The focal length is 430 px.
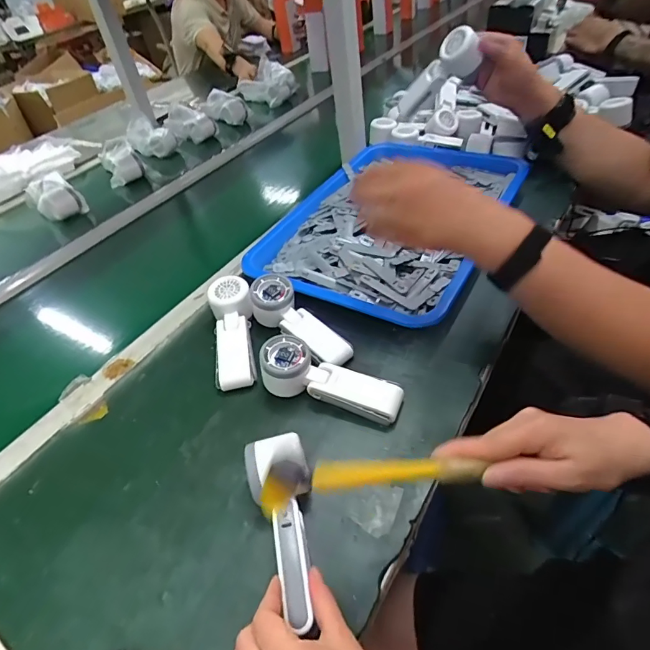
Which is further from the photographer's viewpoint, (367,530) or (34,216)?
(34,216)

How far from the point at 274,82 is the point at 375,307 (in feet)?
3.733

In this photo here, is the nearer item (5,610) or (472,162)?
(5,610)

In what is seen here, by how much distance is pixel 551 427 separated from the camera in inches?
12.70

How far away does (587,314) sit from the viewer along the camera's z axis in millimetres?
466

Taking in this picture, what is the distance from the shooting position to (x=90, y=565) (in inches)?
16.37

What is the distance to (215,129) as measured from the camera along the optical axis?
121.4cm

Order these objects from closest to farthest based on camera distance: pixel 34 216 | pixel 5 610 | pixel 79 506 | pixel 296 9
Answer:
pixel 5 610, pixel 79 506, pixel 34 216, pixel 296 9

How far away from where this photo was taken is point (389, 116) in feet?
3.228

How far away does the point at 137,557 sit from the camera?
1.367ft

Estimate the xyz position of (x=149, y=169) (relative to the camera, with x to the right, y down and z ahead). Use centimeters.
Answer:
(-46.5, -41.2, 115.0)

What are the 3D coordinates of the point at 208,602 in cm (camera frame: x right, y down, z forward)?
(-10.2, 24.3, 37.9)

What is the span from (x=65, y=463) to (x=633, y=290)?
643mm

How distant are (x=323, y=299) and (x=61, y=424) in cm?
35.9

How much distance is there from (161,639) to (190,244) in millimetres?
1298

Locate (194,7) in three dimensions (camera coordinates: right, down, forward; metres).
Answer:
(-0.493, -1.201, 1.639)

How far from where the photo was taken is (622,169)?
89.1 centimetres

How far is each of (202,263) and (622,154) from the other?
127.9cm

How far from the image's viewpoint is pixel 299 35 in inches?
70.73

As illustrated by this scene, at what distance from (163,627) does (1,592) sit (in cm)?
16.4

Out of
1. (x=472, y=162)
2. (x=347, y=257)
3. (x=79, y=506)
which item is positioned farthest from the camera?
(x=472, y=162)

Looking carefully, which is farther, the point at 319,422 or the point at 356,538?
the point at 319,422

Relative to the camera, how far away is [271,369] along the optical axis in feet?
1.601
